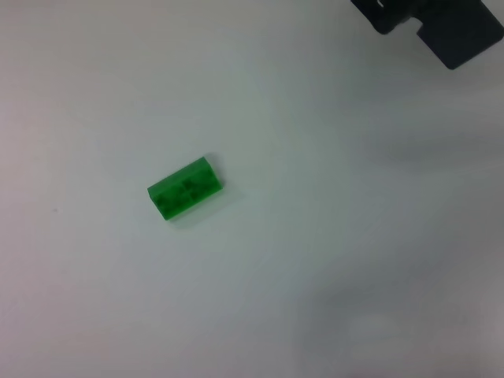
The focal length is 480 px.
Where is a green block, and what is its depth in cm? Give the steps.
Position in the image: (194, 183)
Edge pixels: (156, 205), (214, 172)
Size in pixels = √((214 − 156)² + (205 − 172)²) = 67 px
Real size ≈ 3.0 cm
Depth = focal length × real size ÷ size in pixels = 480 × 3.0 ÷ 67 = 21.5 cm
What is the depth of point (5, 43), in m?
0.271
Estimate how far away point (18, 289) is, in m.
0.223
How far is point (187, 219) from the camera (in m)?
0.225
